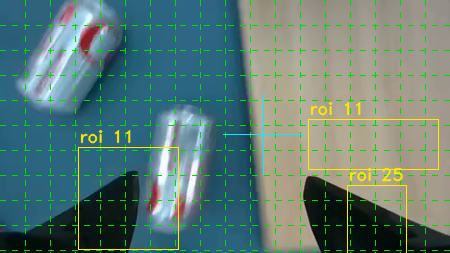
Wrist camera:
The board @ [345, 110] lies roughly 206 mm from the fingertips.
